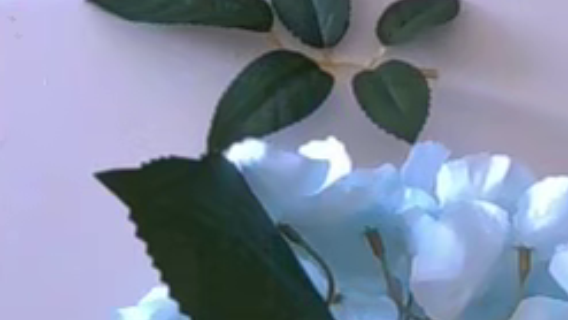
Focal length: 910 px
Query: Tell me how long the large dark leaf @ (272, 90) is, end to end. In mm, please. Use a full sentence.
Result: The real-world length of the large dark leaf @ (272, 90) comes to approximately 49 mm.
